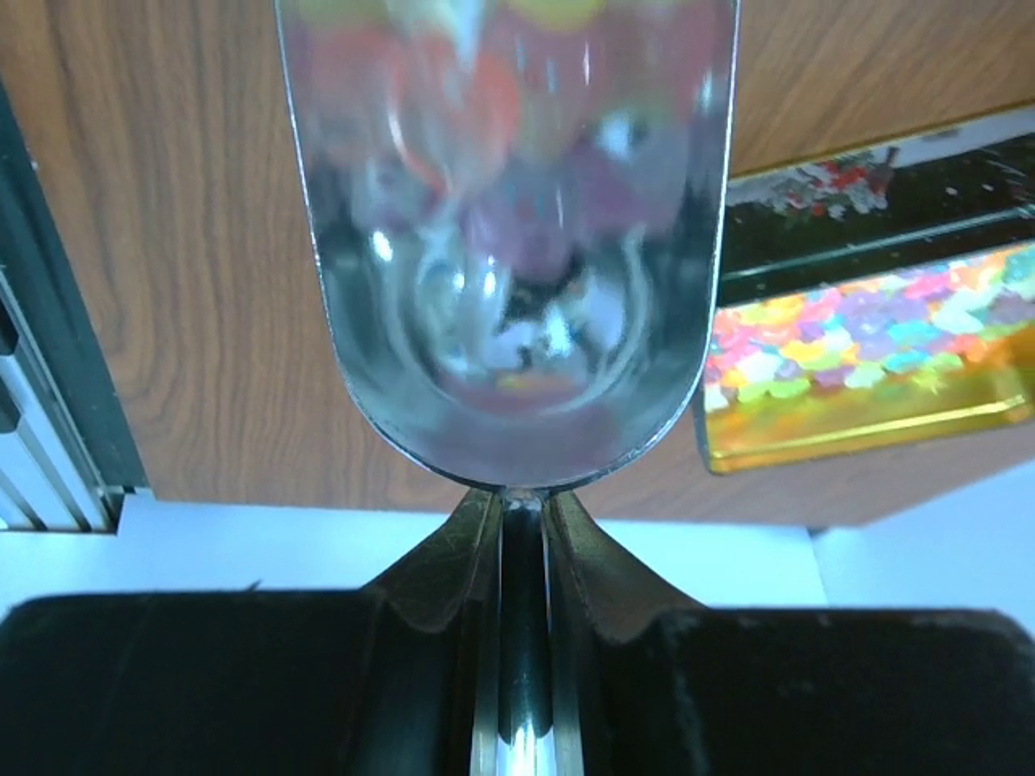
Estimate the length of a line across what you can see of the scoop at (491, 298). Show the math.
True size ≈ 6.0 cm
Edge pixels: (338, 358), (721, 210)
Size in pixels = sqrt((721 - 338)^2 + (358 - 210)^2) = 411 px
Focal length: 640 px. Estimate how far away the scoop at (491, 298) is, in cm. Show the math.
Distance = focal length * true size / size in pixels = 640 * 6.0 / 411 = 9.3 cm
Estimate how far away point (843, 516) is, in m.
0.667
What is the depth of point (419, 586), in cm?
7.7
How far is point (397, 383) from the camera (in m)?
0.099
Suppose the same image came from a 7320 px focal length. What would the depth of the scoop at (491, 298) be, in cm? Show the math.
Distance = focal length * true size / size in pixels = 7320 * 6.0 / 411 = 106.9 cm
